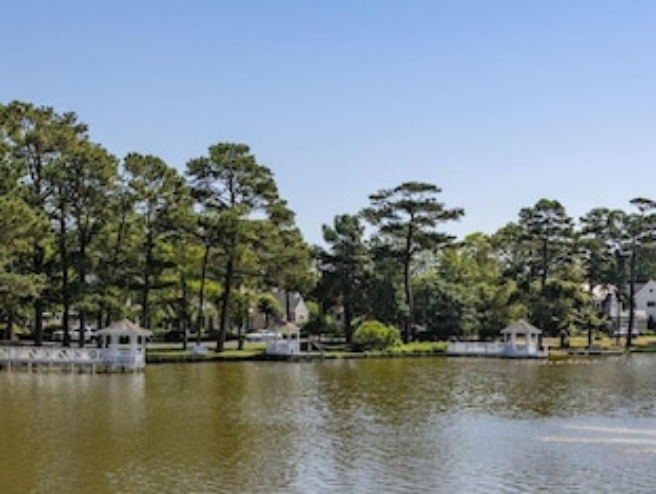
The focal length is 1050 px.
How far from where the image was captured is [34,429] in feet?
88.2

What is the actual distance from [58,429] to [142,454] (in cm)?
599

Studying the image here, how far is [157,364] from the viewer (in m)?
60.6

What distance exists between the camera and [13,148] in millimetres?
60244

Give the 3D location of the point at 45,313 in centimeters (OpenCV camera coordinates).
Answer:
(-2097, 493, 7642)

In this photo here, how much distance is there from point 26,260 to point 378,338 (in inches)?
1053

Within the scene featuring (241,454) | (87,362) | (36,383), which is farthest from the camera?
(87,362)

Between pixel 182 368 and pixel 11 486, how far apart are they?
41.0 meters

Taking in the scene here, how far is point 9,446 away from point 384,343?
179 ft

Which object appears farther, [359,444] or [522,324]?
[522,324]

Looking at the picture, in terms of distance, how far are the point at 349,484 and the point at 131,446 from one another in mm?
7060

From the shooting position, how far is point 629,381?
5092cm

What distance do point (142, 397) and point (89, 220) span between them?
26.9 metres

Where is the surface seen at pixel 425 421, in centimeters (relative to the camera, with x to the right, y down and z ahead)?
(279, 504, 3026)

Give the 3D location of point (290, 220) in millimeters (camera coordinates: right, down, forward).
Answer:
(-2597, -1760, 71023)

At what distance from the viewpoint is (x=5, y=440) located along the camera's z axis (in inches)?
961

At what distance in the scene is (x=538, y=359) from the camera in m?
74.3

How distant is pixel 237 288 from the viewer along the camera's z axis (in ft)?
258

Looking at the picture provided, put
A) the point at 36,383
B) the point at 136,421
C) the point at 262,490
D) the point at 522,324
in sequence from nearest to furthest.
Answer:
the point at 262,490 < the point at 136,421 < the point at 36,383 < the point at 522,324

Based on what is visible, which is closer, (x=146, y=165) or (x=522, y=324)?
(x=146, y=165)

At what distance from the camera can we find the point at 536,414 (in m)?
32.7

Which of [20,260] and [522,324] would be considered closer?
[20,260]

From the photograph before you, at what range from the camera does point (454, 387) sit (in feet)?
149
